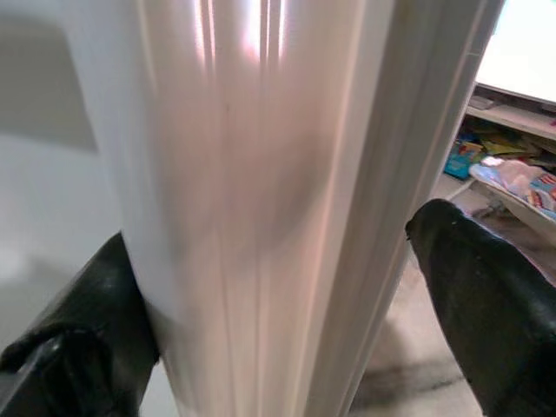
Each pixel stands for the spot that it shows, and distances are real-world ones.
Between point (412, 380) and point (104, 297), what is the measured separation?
0.968 metres

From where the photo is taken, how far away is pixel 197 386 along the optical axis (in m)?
0.089

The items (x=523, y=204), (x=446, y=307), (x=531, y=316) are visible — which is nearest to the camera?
(x=531, y=316)

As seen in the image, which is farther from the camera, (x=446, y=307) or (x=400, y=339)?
(x=400, y=339)

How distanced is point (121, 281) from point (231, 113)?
42 mm

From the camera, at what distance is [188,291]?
0.229ft

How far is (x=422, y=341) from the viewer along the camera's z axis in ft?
3.059

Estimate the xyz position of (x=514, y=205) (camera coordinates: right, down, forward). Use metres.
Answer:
(0.640, 0.005, 0.945)

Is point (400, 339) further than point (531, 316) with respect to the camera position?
Yes

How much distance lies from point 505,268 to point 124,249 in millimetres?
71

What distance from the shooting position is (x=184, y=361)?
0.259 feet

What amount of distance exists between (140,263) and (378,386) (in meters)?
0.929

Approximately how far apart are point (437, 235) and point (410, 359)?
3.110 feet

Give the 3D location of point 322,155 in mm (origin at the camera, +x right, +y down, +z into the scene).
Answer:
(15, -17, 120)

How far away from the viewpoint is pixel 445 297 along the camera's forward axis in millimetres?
81

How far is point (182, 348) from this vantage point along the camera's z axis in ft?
0.247

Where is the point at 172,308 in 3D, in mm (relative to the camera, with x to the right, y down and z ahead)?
(-20, 20, 68)

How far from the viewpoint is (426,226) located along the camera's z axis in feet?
0.296

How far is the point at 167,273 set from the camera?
66mm

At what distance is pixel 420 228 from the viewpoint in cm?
9.3

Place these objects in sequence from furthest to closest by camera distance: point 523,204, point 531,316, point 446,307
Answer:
point 523,204 → point 446,307 → point 531,316

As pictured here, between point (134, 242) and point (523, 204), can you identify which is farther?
point (523, 204)

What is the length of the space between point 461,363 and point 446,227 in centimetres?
3.0
